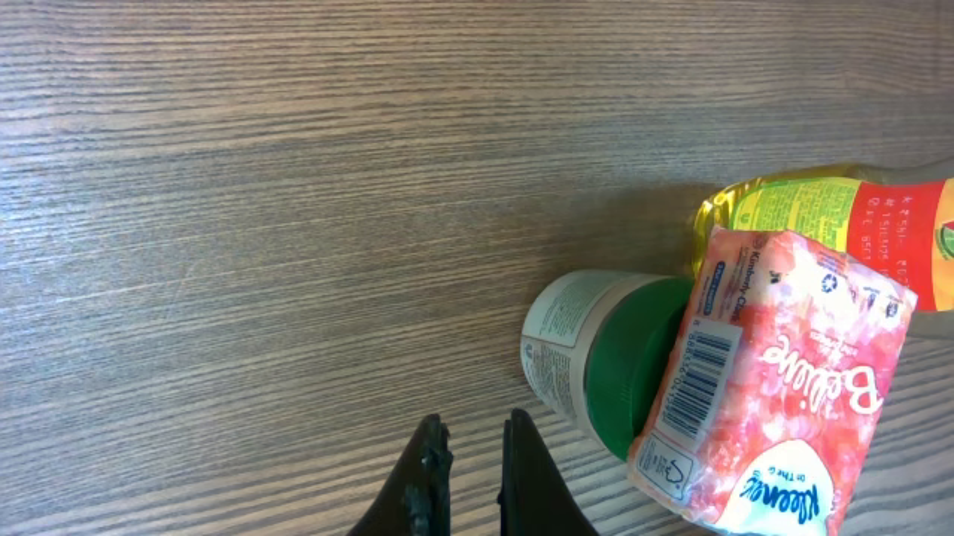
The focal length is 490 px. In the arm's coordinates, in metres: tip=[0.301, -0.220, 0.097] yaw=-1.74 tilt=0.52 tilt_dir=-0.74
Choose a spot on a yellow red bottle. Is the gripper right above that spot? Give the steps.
Yellow red bottle: pixel (835, 210)
Where the gripper would land: (397, 343)
Gap right in the picture ≈ 0.149 m
Gap up in the picture ≈ 0.055 m
Picture right, in the arm's axes = (cos(yaw), sin(yaw)) = (cos(-1.74), sin(-1.74)) = (-0.168, -0.986)
Picture up, in the arm's axes = (-sin(yaw), cos(yaw)) = (0.986, -0.168)
Move = gap right × picture right + gap up × picture up = 0.149 × (-0.168, -0.986) + 0.055 × (0.986, -0.168) = (0.029, -0.156) m
Target = tip + move = (0.301, -0.220) + (0.029, -0.156) = (0.330, -0.376) m
Distance to move = √(0.029² + (-0.156)²) = 0.159 m
Lined up (within 0.02 m)? 0.159 ≥ 0.02, so no
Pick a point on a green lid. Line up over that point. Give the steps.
Green lid: pixel (596, 358)
Where the gripper would land: (397, 343)
Gap right in the picture ≈ 0.054 m
Gap up in the picture ≈ 0.005 m, after correcting for the viewing angle (in raw pixels, the point is below the landing spot)
Picture right, in the arm's axes = (cos(yaw), sin(yaw)) = (cos(-1.74), sin(-1.74)) = (-0.168, -0.986)
Picture up, in the arm's axes = (-sin(yaw), cos(yaw)) = (0.986, -0.168)
Move = gap right × picture right + gap up × picture up = 0.054 × (-0.168, -0.986) + 0.005 × (0.986, -0.168) = (-0.004, -0.054) m
Target = tip + move = (0.301, -0.220) + (-0.004, -0.054) = (0.297, -0.274) m
Distance to move = √((-0.004)² + (-0.054)²) = 0.054 m
Lined up already (within 0.02 m)? 0.054 ≥ 0.02, so no
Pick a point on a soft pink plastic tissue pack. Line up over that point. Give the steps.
Soft pink plastic tissue pack: pixel (790, 378)
Where the gripper would land: (397, 343)
Gap right in the picture ≈ 0.081 m
Gap up in the picture ≈ 0.007 m, after correcting for the viewing angle (in raw pixels, the point is below the landing spot)
Picture right, in the arm's axes = (cos(yaw), sin(yaw)) = (cos(-1.74), sin(-1.74)) = (-0.168, -0.986)
Picture up, in the arm's axes = (-sin(yaw), cos(yaw)) = (0.986, -0.168)
Move = gap right × picture right + gap up × picture up = 0.081 × (-0.168, -0.986) + 0.007 × (0.986, -0.168) = (-0.007, -0.081) m
Target = tip + move = (0.301, -0.220) + (-0.007, -0.081) = (0.294, -0.301) m
Distance to move = √((-0.007)² + (-0.081)²) = 0.081 m
Lined up already (within 0.02 m)? 0.081 ≥ 0.02, so no
